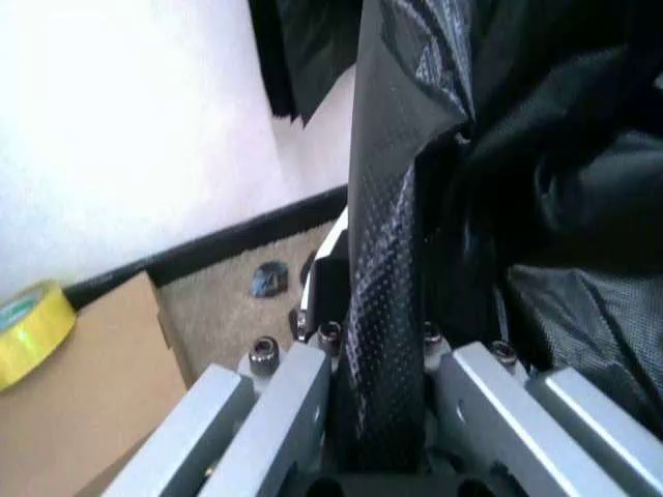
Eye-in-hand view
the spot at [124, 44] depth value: 35.7 centimeters
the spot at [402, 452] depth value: 8.5 centimeters
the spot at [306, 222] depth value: 59.1 centimeters
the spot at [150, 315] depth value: 46.3 centimeters
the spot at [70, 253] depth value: 46.9 centimeters
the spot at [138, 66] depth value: 37.4 centimeters
